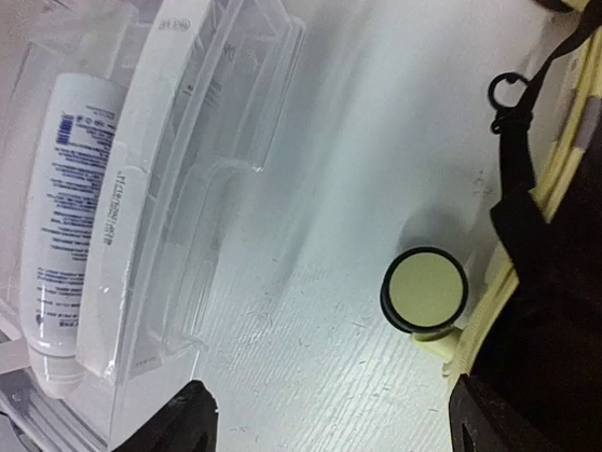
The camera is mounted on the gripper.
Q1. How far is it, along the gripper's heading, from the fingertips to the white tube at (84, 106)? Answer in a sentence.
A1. Depth-wise, along the approach, the white tube at (84, 106) lies in front of the fingers by 2.9 in.

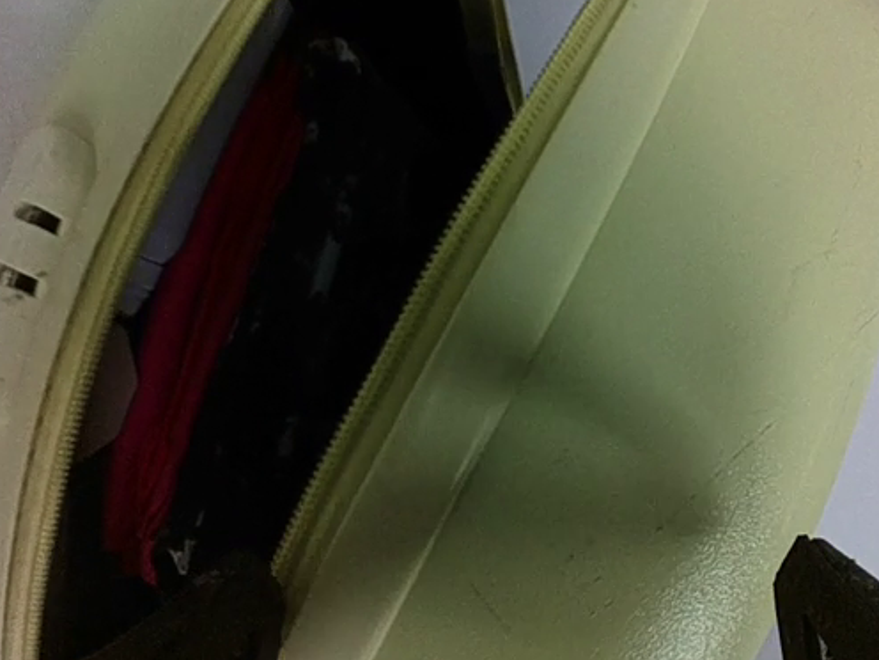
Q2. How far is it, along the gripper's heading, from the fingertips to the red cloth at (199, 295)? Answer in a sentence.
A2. Depth-wise, along the approach, the red cloth at (199, 295) lies in front of the fingers by 5.7 in.

